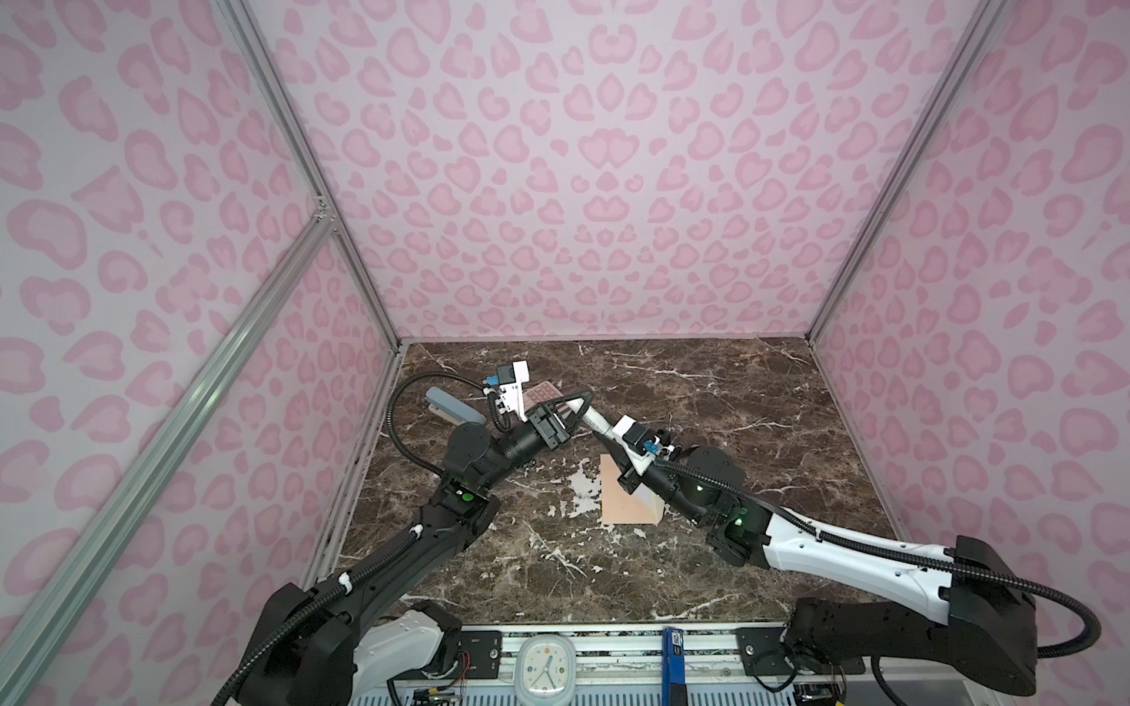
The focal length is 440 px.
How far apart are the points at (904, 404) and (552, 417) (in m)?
0.798
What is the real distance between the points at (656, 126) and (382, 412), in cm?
90.5
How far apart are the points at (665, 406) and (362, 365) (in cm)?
78.1
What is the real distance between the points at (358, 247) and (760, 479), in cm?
106.5
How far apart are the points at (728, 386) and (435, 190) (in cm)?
83.1
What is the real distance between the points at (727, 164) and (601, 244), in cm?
31.7
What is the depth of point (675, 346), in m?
1.218
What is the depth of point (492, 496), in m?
0.609
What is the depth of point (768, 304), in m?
1.191
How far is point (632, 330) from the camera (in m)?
1.260
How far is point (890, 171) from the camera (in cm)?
91.6
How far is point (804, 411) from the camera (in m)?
1.075
